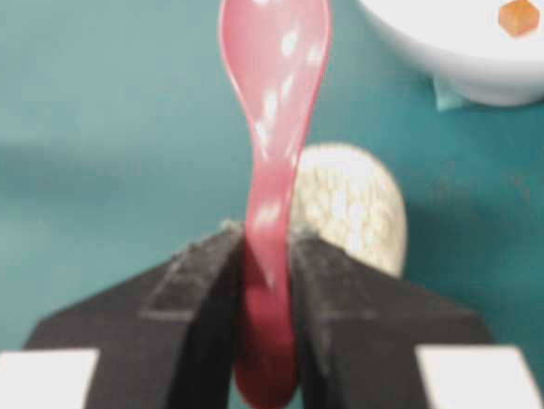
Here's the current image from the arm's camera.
Q: Guess how far point <46, 249> is from the lens. I need it in cm.
A: It's 30.7 centimetres away.
Q: In terms of depth, which comes first from the camera: point <498, 205> or point <42, 50>?
A: That's point <498, 205>.
Q: Measure how much further back point <525, 157> is relative to point <527, 356>. I need it in cm.
A: About 5.0 centimetres.
Q: Given point <155, 21> and point <408, 186>, return the one farther from the camera.
A: Point <155, 21> is more distant.
Q: Could you work out the distance between point <525, 157> and point <408, 186>? I need it in cm.
A: They're about 5.5 centimetres apart.
